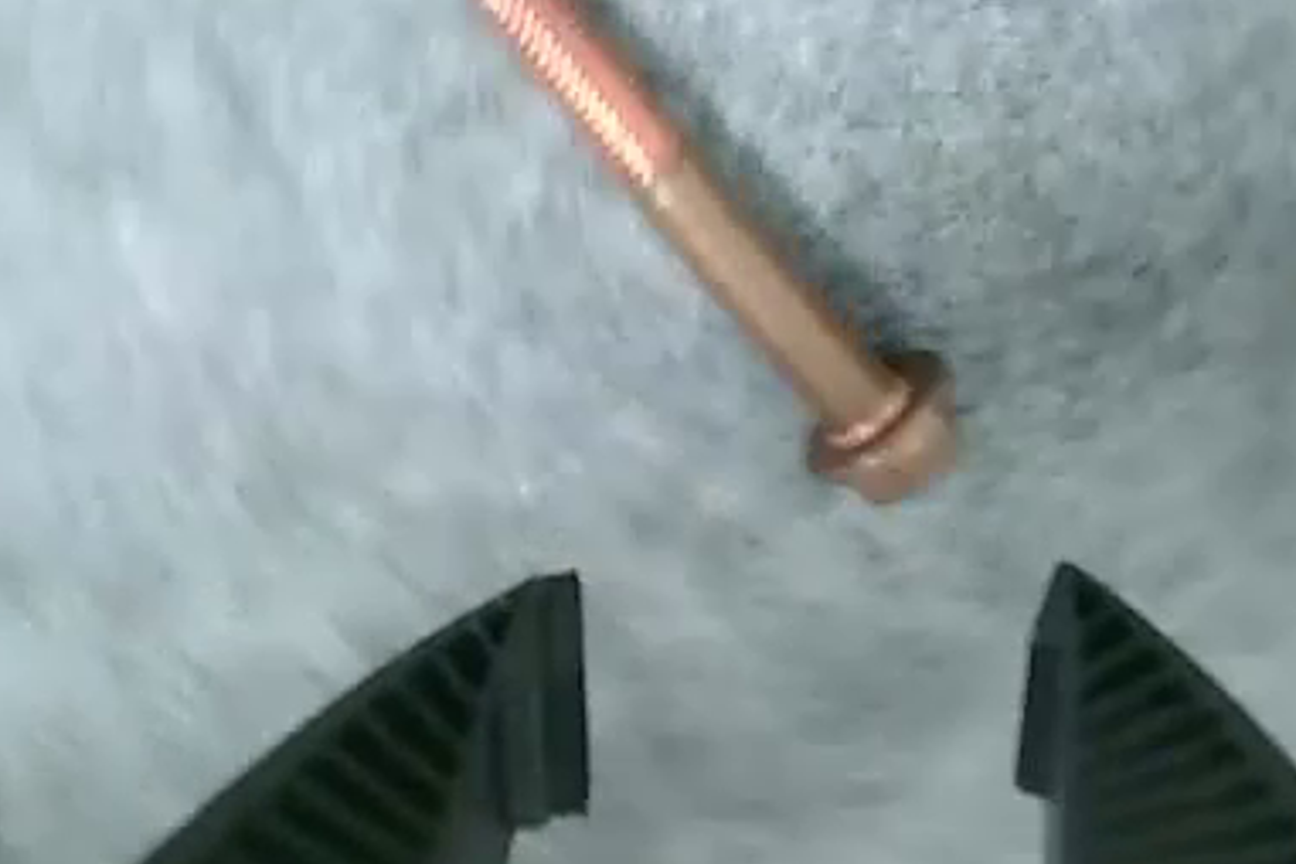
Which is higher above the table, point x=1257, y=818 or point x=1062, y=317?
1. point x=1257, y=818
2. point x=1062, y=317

1. point x=1257, y=818

